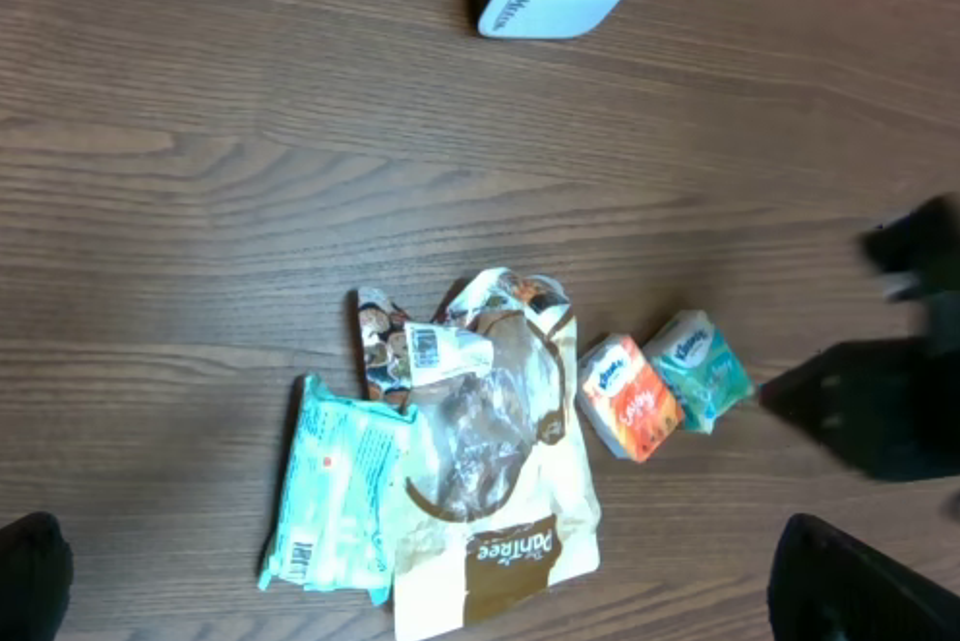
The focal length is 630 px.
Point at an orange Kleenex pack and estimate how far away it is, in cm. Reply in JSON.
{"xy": [630, 405], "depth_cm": 41.5}
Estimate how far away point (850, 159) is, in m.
0.507
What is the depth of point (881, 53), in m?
0.517
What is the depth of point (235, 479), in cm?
37.0
